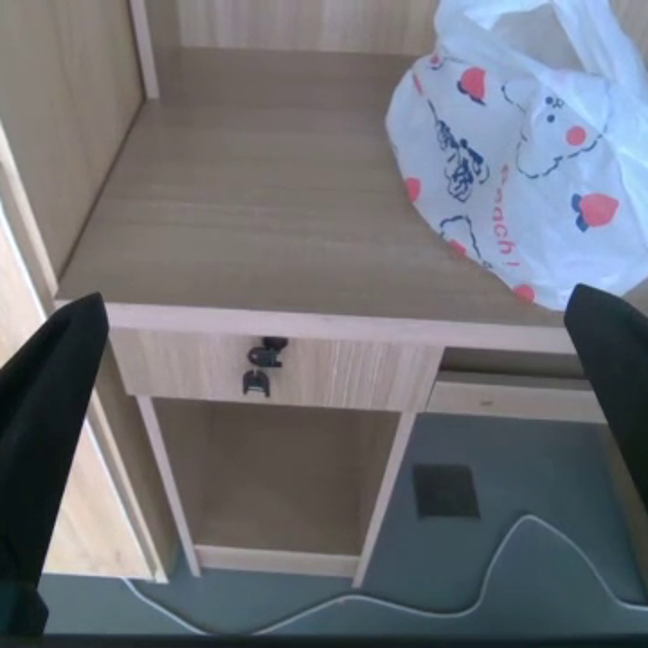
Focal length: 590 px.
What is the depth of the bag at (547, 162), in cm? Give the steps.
Physical size ≈ 16.8 cm
Edges: (456, 245), (647, 73)
Apparent size = √((647 - 456)² + (245 - 73)²) = 257 px
Distance from the camera = focal length · physical size / apparent size = 590 · 16.8 / 257 = 38.6 cm
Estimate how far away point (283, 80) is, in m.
0.669
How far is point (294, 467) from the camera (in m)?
0.972
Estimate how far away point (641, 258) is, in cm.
39.1
